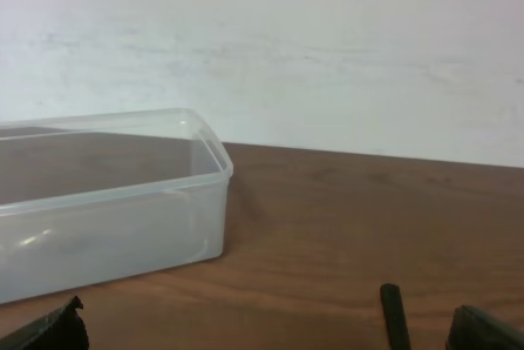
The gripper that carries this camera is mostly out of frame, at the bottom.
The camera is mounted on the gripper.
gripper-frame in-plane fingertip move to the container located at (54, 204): 155 millimetres left, 49 millimetres down
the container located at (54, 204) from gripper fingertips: 240 millimetres
